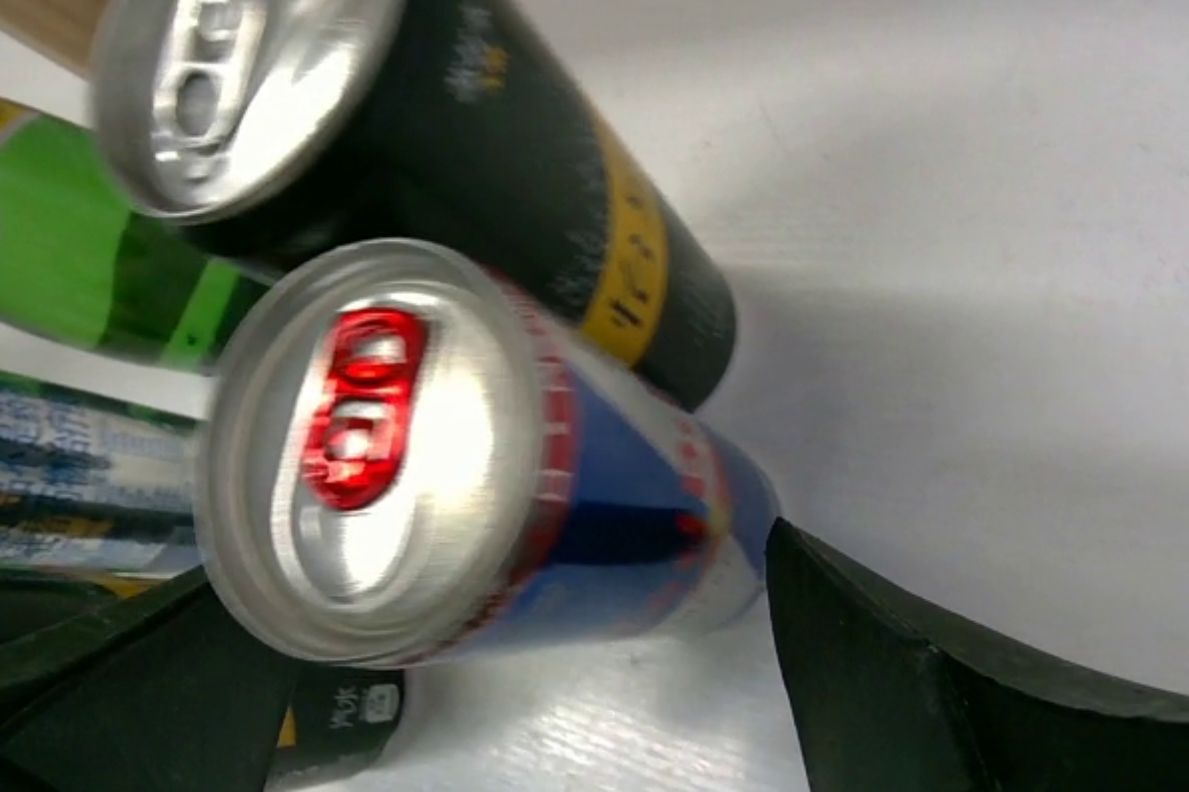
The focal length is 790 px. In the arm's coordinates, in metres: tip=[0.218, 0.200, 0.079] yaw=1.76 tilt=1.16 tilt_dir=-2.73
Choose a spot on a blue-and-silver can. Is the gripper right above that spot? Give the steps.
Blue-and-silver can: at (433, 455)
Going straight down, the gripper lands at: (539, 546)
Error right in the picture ≈ 0.018 m (measured in the arm's xy plane; from this camera angle, the point appears left of the landing spot)
Error up in the picture ≈ 0.005 m
Picture right, in the arm's axes = (cos(yaw), sin(yaw)) = (cos(1.76), sin(1.76)) = (-0.188, 0.982)
Picture up, in the arm's axes = (-sin(yaw), cos(yaw)) = (-0.982, -0.188)
Move = error right · picture right + error up · picture up = 0.018 · (-0.188, 0.982) + 0.005 · (-0.982, -0.188) = (-0.008, 0.017) m
Goal = tip + move = (0.218, 0.200) + (-0.008, 0.017) = (0.210, 0.217) m
Distance to move = √((-0.008)² + 0.017²) = 0.019 m
Lined up (within 0.02 m)? 0.019 < 0.02, so yes
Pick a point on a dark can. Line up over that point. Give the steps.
Dark can: at (513, 196)
Going straight down, the gripper lands at: (539, 546)
Error right in the picture ≈ 0.017 m (measured in the arm's xy plane; from this camera angle, the point appears left of the landing spot)
Error up in the picture ≈ 0.050 m
Picture right, in the arm's axes = (cos(yaw), sin(yaw)) = (cos(1.76), sin(1.76)) = (-0.188, 0.982)
Picture up, in the arm's axes = (-sin(yaw), cos(yaw)) = (-0.982, -0.188)
Move = error right · picture right + error up · picture up = 0.017 · (-0.188, 0.982) + 0.050 · (-0.982, -0.188) = (-0.052, 0.007) m
Goal = tip + move = (0.218, 0.200) + (-0.052, 0.007) = (0.166, 0.207) m
Distance to move = √((-0.052)² + 0.007²) = 0.052 m
Lined up to begin with (within 0.02 m)? 0.052 ≥ 0.02, so no
